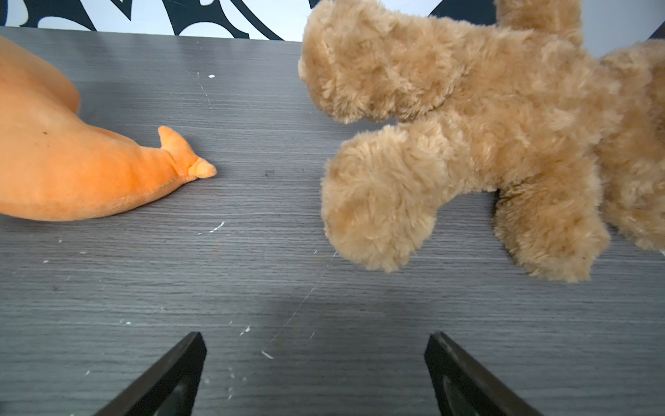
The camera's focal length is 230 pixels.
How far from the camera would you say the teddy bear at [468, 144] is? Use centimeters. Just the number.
13.4
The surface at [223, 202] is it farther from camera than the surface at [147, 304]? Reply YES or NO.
YES
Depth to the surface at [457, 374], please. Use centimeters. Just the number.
7.6
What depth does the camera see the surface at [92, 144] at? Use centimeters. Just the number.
14.7
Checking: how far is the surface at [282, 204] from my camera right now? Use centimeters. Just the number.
18.3
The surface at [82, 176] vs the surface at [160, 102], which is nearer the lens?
surface at [82, 176]
